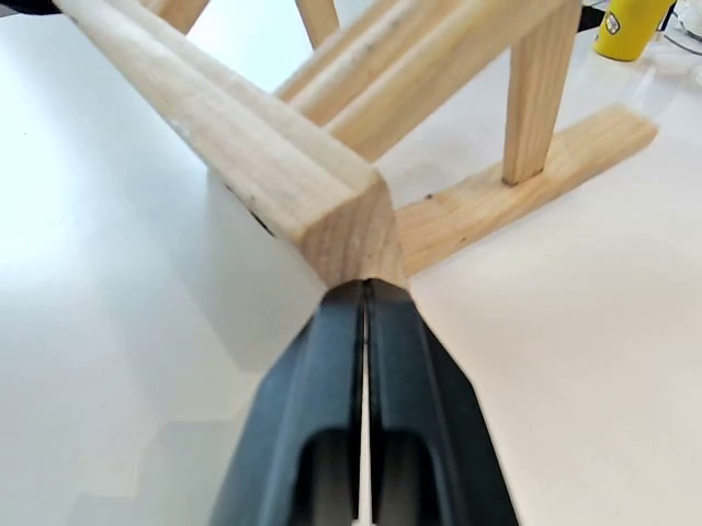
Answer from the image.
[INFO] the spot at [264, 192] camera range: 9 cm.
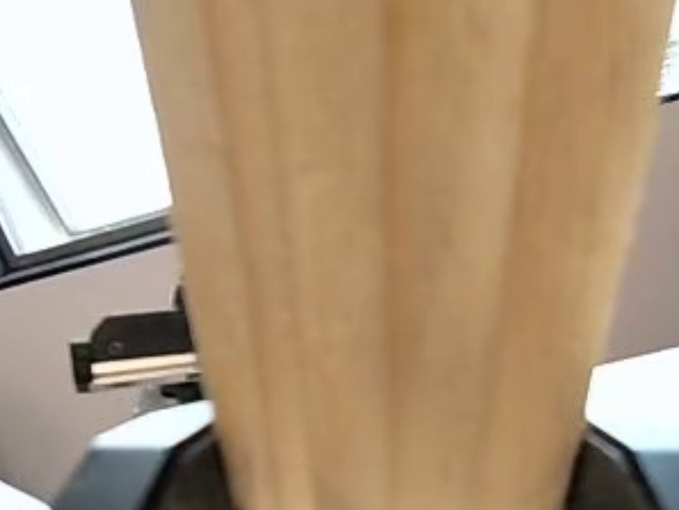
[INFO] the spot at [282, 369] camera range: 7 cm.
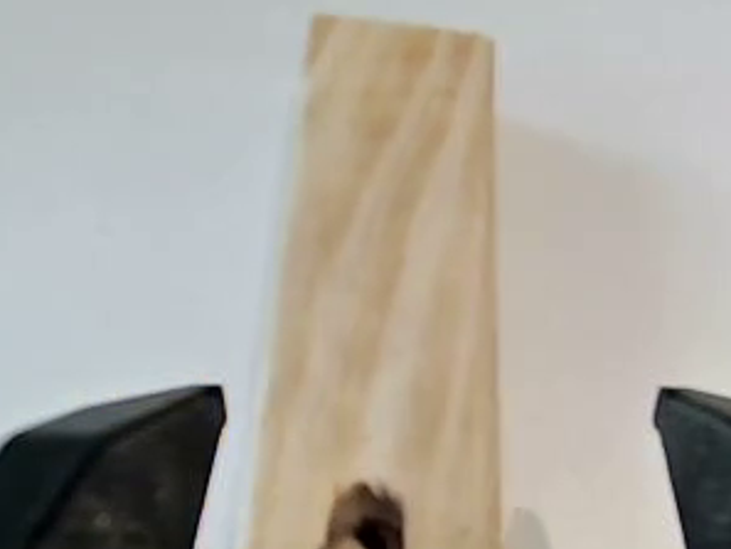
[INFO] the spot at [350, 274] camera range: 11 cm.
